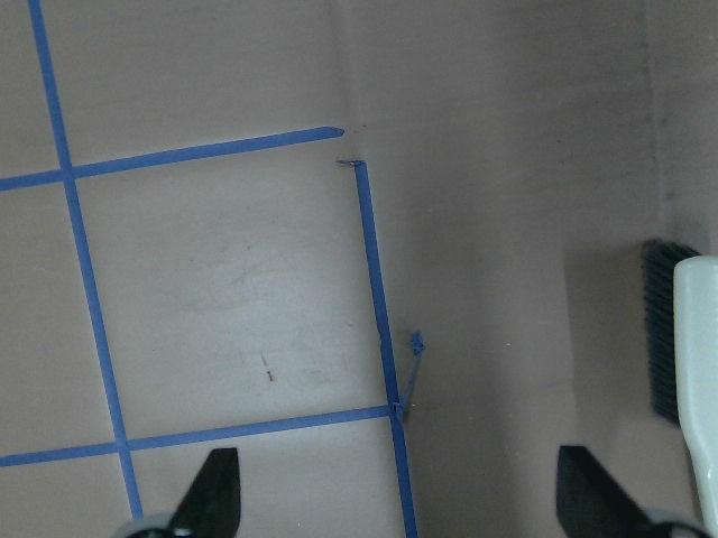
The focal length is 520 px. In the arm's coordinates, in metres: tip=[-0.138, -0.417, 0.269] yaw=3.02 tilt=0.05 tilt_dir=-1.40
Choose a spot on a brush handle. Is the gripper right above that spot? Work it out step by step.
Brush handle: pixel (697, 274)
Going straight down, the gripper lands at: (384, 316)
Gap right in the image ≈ 0.224 m
Gap up in the image ≈ 0.036 m
Image right, in the arm's axes = (cos(yaw), sin(yaw)) = (cos(3.02), sin(3.02)) = (-0.993, 0.121)
Image up, in the arm's axes = (-sin(yaw), cos(yaw)) = (-0.121, -0.993)
Move = gap right × image right + gap up × image up = 0.224 × (-0.993, 0.121) + 0.036 × (-0.121, -0.993) = (-0.227, -0.009) m
New position = tip + move = (-0.138, -0.417) + (-0.227, -0.009) = (-0.365, -0.426) m
Distance to move = √((-0.227)² + (-0.009)²) = 0.227 m
Lined up (within 0.02 m)? 0.227 ≥ 0.02, so no
